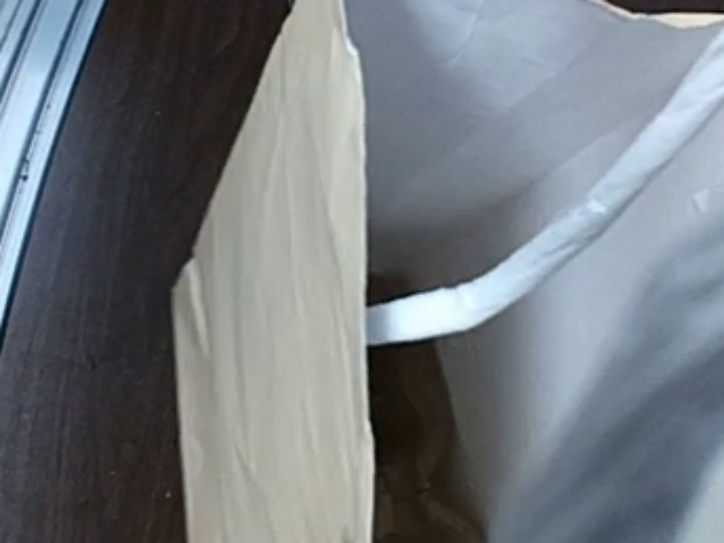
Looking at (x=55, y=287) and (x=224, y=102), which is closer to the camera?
(x=55, y=287)

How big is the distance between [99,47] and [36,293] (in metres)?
0.173

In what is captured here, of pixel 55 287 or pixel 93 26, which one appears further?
pixel 93 26

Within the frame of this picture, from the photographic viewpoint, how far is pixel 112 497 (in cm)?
40.1

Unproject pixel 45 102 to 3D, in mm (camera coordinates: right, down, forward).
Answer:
(-209, -109, 429)

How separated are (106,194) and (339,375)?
1.242 feet

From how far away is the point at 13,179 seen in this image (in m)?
0.414

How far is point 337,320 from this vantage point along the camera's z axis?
0.097 m

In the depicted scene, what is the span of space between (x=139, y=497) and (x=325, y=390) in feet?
1.155

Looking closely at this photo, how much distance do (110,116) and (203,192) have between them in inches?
3.18

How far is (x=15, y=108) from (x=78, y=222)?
0.089 m

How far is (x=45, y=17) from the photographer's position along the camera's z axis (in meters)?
0.437

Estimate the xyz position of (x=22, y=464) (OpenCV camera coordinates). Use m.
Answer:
(-0.202, 0.119, 0.387)

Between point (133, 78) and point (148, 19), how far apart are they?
0.048 metres

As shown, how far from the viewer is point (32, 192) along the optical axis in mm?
418

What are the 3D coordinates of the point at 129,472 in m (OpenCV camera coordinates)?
(-0.140, 0.124, 0.407)

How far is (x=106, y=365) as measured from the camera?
0.415m

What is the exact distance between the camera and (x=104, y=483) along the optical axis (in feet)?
1.316

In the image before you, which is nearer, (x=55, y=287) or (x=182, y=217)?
(x=55, y=287)

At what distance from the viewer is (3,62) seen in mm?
423

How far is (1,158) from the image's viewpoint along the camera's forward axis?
16.27 inches
